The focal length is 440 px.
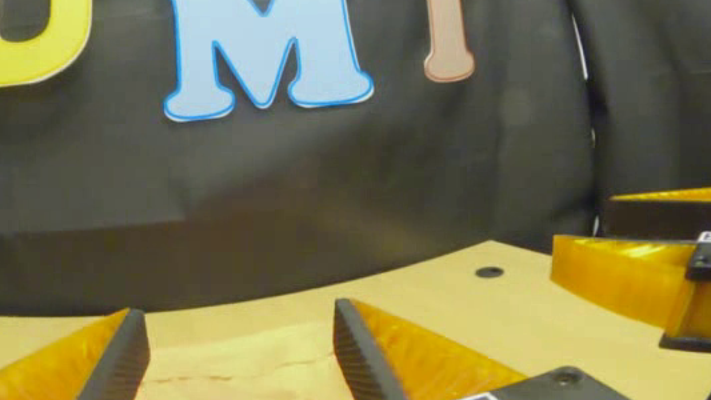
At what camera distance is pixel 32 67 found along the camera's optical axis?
584 mm

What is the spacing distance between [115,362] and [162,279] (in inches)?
27.59

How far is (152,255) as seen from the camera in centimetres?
71.6

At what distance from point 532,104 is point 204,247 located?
0.846 m

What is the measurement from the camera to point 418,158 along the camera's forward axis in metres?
0.920

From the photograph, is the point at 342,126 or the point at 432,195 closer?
the point at 342,126

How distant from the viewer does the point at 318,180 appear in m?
0.832

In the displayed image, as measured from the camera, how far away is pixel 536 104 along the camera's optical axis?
0.998 m

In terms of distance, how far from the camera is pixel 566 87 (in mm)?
1016

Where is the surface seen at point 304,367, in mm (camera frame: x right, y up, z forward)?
(-52, -261, 544)

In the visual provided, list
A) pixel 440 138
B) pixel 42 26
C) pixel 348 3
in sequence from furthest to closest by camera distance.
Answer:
1. pixel 440 138
2. pixel 348 3
3. pixel 42 26

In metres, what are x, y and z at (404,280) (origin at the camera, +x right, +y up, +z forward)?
(0.109, -0.190, 0.876)

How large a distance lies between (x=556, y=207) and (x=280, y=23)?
0.882 m

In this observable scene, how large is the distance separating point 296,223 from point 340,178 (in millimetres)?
134

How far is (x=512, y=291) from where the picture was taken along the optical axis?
0.784 meters

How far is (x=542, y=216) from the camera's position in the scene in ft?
3.525

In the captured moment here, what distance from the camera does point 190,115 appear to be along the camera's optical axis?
0.717 m

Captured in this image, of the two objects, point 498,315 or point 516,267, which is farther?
point 516,267

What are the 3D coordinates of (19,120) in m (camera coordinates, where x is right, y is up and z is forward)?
(-0.602, 0.143, 0.585)

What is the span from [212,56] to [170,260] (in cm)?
44.7

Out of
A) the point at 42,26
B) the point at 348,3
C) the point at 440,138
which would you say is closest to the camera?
the point at 42,26

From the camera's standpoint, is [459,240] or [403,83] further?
[459,240]

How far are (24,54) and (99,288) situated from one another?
53.9 centimetres
